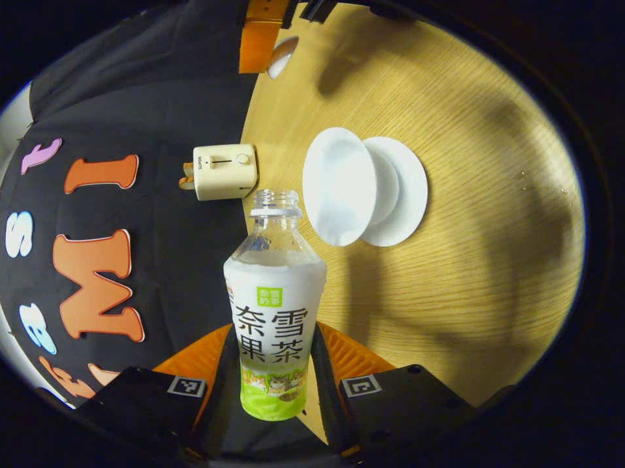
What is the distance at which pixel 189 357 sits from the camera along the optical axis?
8.1 centimetres

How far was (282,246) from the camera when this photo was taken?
0.117 meters

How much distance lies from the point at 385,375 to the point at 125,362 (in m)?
0.792

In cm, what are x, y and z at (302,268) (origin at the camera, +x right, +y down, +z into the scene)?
(-0.5, 2.0, 10.8)

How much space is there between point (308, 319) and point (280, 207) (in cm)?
7.7

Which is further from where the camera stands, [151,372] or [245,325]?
[245,325]

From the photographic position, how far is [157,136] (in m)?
0.641

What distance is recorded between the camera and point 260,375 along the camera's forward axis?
10.7 centimetres

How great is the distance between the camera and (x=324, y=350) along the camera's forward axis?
107 millimetres

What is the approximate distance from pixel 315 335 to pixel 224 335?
6.2 cm

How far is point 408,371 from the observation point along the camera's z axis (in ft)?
0.228

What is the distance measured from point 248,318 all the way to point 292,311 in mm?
26

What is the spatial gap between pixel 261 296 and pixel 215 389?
0.198 ft

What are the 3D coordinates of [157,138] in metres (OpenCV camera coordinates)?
(-0.658, -0.504, 0.641)

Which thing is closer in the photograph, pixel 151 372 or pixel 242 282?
pixel 151 372

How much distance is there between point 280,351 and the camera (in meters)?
0.106

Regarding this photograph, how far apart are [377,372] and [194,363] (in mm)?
97

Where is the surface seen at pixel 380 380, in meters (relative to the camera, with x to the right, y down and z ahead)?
(0.035, 0.072, 0.067)

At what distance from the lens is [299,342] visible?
11.1 cm

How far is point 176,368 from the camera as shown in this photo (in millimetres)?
67
